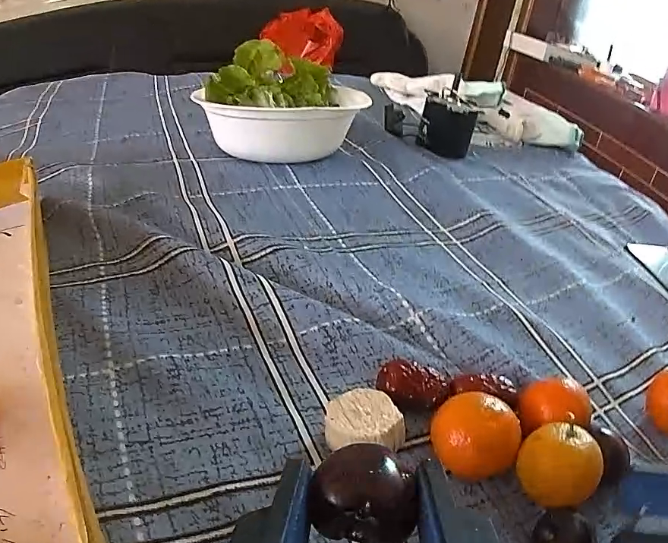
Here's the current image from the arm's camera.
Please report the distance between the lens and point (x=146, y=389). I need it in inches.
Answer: I'd say 7.2 inches.
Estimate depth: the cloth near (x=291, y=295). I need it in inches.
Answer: 9.0 inches from the camera.
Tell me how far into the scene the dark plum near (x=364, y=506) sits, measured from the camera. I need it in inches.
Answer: 3.8 inches or so.
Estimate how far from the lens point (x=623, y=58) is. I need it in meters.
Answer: About 1.120 meters from the camera.
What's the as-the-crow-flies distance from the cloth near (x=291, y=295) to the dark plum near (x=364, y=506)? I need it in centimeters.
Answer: About 14.1 centimeters, straight-line.
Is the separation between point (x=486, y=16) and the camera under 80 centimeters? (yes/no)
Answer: No
